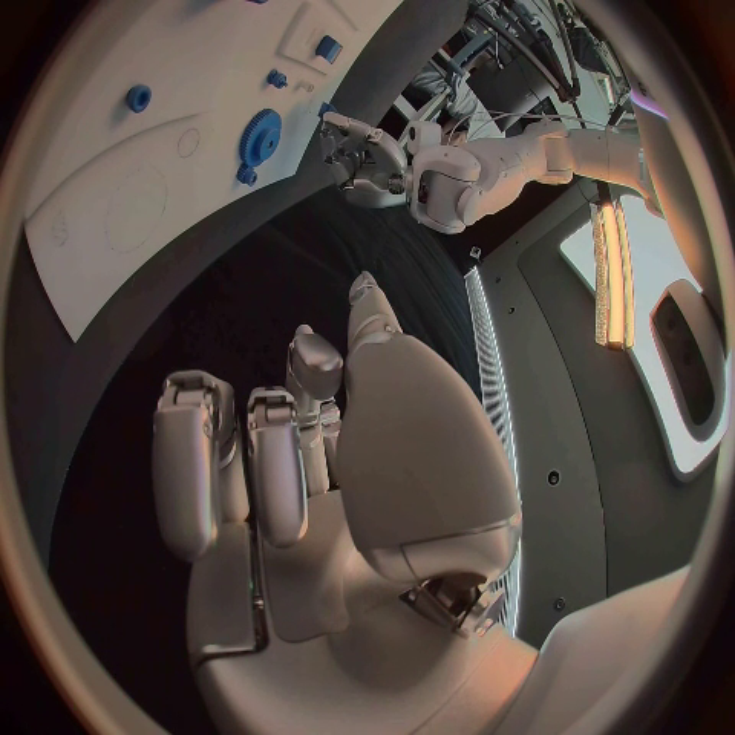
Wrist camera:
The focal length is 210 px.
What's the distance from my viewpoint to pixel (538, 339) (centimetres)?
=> The camera is 143.7 centimetres from pixel (538, 339).
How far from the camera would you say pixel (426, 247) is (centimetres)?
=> It's 203.0 centimetres away.
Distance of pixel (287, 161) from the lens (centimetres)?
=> Somewhere near 27.6 centimetres.
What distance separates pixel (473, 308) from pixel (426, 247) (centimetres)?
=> approx 88.1 centimetres
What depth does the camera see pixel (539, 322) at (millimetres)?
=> Roughly 1477 millimetres from the viewpoint.
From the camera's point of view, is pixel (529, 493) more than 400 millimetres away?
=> yes
